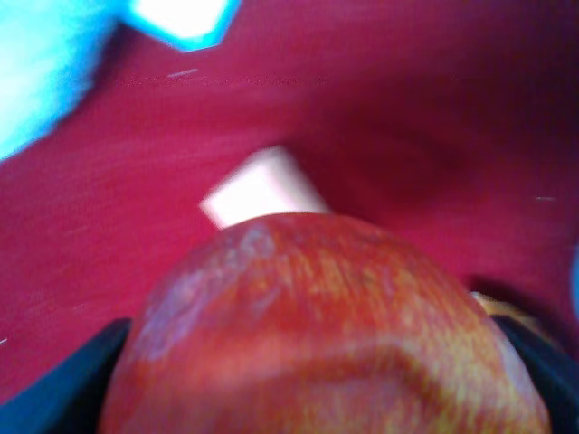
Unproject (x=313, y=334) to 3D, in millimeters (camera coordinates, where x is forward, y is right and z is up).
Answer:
(71, 2, -15)

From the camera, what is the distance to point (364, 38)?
22.3 cm

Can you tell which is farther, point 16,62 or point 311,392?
point 16,62

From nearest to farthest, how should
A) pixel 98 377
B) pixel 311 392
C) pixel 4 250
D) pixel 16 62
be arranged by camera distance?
pixel 311 392
pixel 98 377
pixel 16 62
pixel 4 250

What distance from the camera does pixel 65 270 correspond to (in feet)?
0.782

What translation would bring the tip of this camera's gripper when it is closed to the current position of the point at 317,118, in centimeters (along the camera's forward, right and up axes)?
(10.6, 0.6, 7.3)

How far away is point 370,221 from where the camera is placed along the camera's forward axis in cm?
24.5

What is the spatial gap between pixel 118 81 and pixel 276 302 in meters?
0.171

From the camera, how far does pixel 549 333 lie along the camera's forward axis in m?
0.265

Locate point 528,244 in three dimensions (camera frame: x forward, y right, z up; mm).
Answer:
(255, 108, -11)

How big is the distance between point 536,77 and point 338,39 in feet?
0.281

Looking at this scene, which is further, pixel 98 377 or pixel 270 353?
pixel 98 377

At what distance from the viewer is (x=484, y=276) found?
0.257m

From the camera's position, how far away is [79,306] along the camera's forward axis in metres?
0.243

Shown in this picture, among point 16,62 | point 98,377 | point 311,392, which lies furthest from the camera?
point 16,62

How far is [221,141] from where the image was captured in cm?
22.9

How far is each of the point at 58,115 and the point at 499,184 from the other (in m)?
0.188

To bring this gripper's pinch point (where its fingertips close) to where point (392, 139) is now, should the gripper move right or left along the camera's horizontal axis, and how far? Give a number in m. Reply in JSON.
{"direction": "right", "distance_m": 0.038}

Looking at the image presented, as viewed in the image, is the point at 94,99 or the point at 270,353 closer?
the point at 270,353

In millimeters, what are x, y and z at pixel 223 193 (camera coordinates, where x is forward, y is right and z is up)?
(207, -27, 10)

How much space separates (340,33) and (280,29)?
0.024 metres

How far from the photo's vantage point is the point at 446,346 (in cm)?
7.5

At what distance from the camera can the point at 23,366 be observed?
249 millimetres

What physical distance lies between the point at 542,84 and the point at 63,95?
196 mm

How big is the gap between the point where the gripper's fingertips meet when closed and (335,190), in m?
0.124

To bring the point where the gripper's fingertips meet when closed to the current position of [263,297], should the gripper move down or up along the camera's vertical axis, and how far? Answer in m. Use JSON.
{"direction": "up", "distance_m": 0.019}

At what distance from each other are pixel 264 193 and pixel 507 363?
5.25 inches
